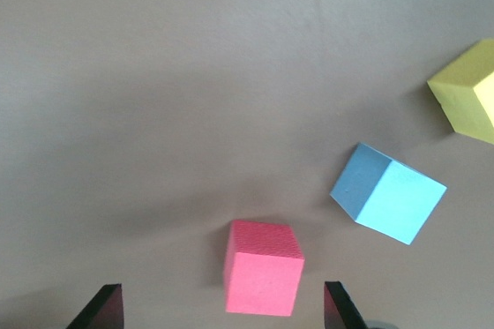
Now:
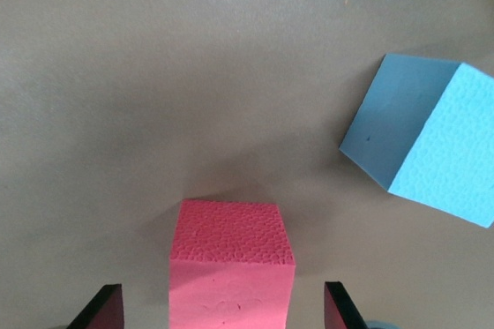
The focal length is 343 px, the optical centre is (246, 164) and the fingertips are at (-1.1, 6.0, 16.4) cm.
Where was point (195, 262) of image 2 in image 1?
[249, 254]
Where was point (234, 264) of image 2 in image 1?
[270, 257]
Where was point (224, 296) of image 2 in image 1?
[262, 275]
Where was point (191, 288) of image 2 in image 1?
[245, 270]
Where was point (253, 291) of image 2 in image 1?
[279, 274]
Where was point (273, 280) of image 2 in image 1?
[291, 268]
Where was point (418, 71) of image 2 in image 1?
[374, 158]
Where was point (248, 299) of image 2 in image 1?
[276, 278]
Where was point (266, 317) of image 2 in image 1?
[285, 290]
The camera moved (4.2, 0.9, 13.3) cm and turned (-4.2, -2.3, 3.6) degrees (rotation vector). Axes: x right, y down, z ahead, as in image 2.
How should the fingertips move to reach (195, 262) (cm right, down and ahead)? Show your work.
Match in image 1: (249, 254)
Lens distortion: small
Corrected for the turn = (249, 254) rotated by (4.2, 2.3, -3.6) degrees = (267, 227)
Shift in x = 267 - 195 = 72 px
Pixels from centre = 267 - 246 = 21 px
Depth = (focal length * move right - pixels from centre * move ahead) / shift = (343 * 4.2 - 21 * 13.3) / 72 = (1440.6 - 279.3) / 72 = 1161.3 / 72 = 16.1 cm
Right of the camera = (x - centre x) * depth / focal length = (195 - 246) * 16.1 / 343 = -2.4 cm
Down from the camera = (y - centre y) * depth / focal length = (262 - 164) * 16.1 / 343 = 4.6 cm
Offset = (right, down, depth) - fingertips = (-2.4, 4.6, 16.1) - (-1.1, 6.0, 16.4) = (-1.3, -1.4, -0.3) cm
Would closing now pinch that exact spot? maybe
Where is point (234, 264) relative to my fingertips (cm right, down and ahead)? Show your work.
Match in image 1: (270, 257)
Lens distortion: small
Corrected for the turn = (270, 257) rotated by (4.2, 2.3, -3.6) degrees = (288, 229)
Shift in x = 288 - 234 = 54 px
Pixels from centre = 288 - 246 = 42 px
Depth = (focal length * move right - pixels from centre * move ahead) / shift = (343 * 4.2 - 42 * 13.3) / 54 = (1440.6 - 558.6) / 54 = 882 / 54 = 16.3 cm
Right of the camera = (x - centre x) * depth / focal length = (234 - 246) * 16.3 / 343 = -0.6 cm
Down from the camera = (y - centre y) * depth / focal length = (264 - 164) * 16.3 / 343 = 4.8 cm
Offset = (right, down, depth) - fingertips = (-0.6, 4.8, 16.3) - (-1.1, 6.0, 16.4) = (0.5, -1.2, -0.1) cm
Would closing now pinch that exact spot? maybe
